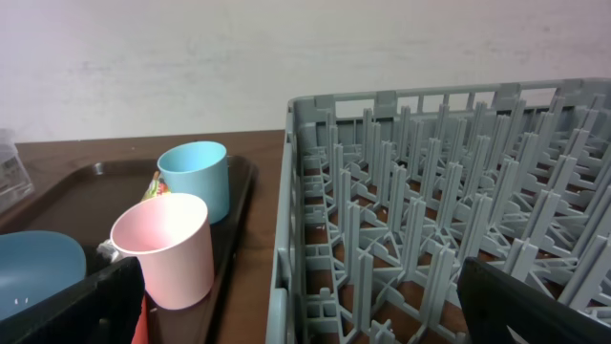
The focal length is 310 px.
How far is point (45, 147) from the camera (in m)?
0.63
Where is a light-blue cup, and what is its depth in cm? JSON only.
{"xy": [200, 175], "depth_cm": 32.9}
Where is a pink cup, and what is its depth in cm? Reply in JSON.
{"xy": [159, 233], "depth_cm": 29.1}
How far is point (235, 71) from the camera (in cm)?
57.3
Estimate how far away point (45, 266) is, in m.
0.30
